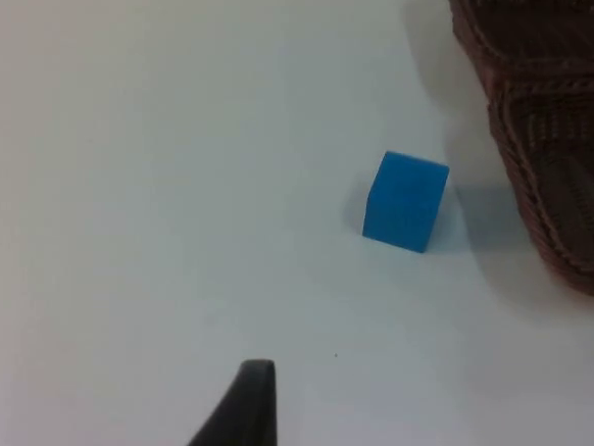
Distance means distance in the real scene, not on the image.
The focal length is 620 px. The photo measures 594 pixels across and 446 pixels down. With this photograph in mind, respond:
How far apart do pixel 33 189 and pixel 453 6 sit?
1.279 feet

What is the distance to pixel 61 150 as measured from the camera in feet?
1.78

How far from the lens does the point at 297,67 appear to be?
609 millimetres

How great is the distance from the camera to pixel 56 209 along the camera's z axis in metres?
0.50

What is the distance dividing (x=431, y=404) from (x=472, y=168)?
212 mm

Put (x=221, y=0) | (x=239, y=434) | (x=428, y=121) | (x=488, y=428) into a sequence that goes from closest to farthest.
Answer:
(x=239, y=434) → (x=488, y=428) → (x=428, y=121) → (x=221, y=0)

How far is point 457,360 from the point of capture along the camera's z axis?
420 millimetres

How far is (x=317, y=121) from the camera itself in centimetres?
56.2

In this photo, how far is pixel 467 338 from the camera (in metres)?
0.43

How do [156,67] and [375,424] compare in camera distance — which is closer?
[375,424]

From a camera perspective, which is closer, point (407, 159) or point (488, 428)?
point (488, 428)

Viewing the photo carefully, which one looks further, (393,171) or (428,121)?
(428,121)

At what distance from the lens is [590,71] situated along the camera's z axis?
49.7cm

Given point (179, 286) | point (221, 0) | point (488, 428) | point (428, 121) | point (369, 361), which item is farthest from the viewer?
point (221, 0)

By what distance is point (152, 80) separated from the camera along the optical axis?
60.0 centimetres

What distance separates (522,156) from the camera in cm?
44.7

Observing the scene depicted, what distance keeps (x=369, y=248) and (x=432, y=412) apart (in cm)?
13.1

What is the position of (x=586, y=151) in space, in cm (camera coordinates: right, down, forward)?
(23.5, -5.8, 51.7)

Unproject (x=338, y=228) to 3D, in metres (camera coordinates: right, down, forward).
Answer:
(0.032, 0.004, 0.489)

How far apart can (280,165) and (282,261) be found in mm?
99

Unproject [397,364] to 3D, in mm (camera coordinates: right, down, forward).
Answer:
(67, 95, 418)

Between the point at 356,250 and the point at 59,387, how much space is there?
0.747 feet

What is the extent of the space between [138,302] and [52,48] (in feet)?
1.05
